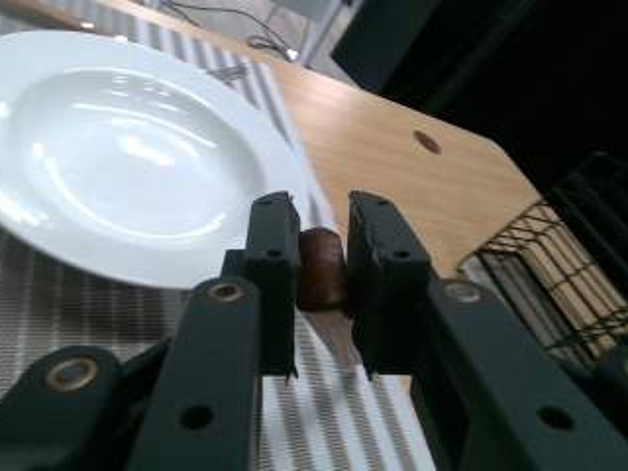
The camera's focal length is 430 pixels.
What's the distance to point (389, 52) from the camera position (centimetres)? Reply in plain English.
About 199.8 centimetres.
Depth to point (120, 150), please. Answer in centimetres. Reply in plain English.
Close to 27.0 centimetres.
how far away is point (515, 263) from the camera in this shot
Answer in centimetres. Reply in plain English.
Roughly 44.4 centimetres from the viewpoint.
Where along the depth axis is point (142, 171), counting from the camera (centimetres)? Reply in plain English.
Point (142, 171) sits about 27.0 centimetres away.
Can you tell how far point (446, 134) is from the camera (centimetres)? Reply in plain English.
67.8 centimetres from the camera.
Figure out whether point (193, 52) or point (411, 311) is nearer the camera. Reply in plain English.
Going with point (411, 311).
